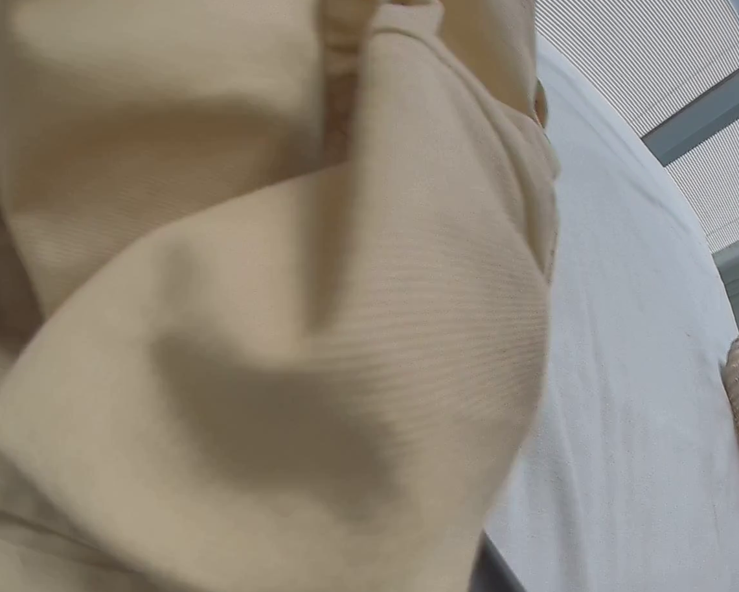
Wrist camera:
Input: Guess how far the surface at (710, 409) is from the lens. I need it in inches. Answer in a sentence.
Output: In this image, the depth of the surface at (710, 409) is roughly 10.3 inches.
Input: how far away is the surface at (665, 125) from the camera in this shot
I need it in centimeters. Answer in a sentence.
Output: In this image, the depth of the surface at (665, 125) is roughly 95.5 centimeters.
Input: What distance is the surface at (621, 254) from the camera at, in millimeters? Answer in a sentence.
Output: The camera sees the surface at (621, 254) at a depth of 273 millimeters.
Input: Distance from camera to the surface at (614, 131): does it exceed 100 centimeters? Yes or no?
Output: no
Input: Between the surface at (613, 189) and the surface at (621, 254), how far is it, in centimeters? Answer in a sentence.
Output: Between the surface at (621, 254) and the surface at (613, 189), the distance is 13.2 centimeters.
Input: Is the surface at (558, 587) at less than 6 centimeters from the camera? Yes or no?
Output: no
